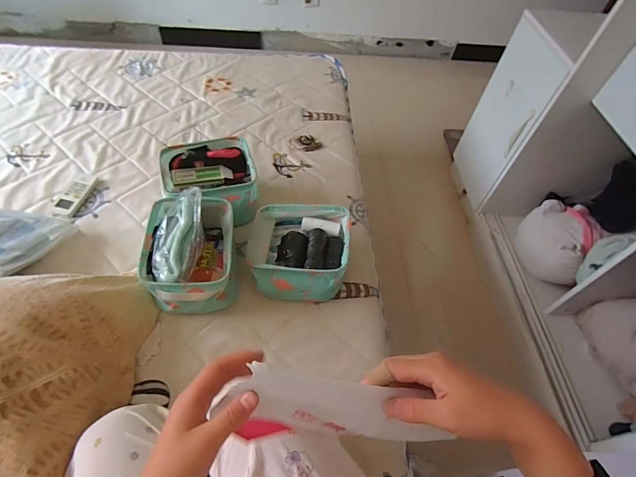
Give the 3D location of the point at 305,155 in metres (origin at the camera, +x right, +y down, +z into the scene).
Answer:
(-0.036, -0.233, 1.024)

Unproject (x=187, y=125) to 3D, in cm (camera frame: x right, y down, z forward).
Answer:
(-38.3, -33.1, 105.1)

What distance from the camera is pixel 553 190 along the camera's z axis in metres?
1.327

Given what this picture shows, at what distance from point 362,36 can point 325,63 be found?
1155mm

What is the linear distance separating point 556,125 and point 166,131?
1170mm

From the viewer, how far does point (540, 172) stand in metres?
1.285

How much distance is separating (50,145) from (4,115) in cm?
21.8

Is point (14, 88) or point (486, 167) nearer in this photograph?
point (14, 88)

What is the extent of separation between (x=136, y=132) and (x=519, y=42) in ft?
4.012

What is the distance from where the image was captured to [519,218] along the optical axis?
1.410 meters

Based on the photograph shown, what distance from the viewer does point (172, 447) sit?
0.876ft

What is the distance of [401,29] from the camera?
2251 millimetres

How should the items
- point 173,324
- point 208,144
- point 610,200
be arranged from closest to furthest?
point 173,324 → point 208,144 → point 610,200

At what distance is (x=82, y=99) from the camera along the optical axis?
1081 mm

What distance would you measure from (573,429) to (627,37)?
1013 mm

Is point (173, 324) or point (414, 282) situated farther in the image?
point (414, 282)

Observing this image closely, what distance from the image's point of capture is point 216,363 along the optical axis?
1.003 feet

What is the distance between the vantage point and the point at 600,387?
1038mm

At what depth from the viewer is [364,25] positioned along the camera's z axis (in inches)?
87.43

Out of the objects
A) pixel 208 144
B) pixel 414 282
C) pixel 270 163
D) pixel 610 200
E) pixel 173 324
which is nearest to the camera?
pixel 173 324

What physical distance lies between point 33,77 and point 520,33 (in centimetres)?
156.0

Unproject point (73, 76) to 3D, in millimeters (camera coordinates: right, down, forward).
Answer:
(-793, -523, 1148)

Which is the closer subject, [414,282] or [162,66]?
[162,66]
